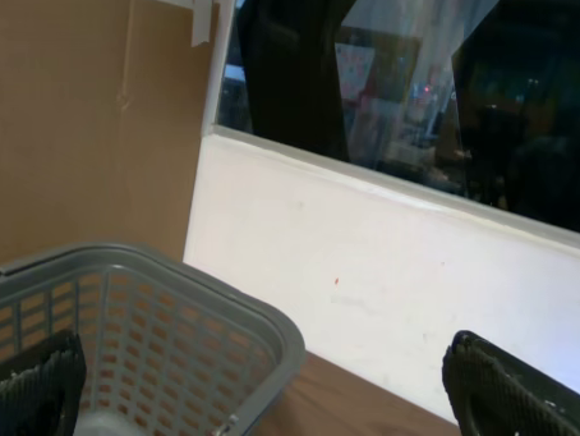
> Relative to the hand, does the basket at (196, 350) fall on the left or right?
Should be left.
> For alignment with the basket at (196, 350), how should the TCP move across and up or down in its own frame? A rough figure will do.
Move 8 centimeters left and 29 centimeters down.
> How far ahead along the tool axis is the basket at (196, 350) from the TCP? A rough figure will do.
Still 29 centimeters.
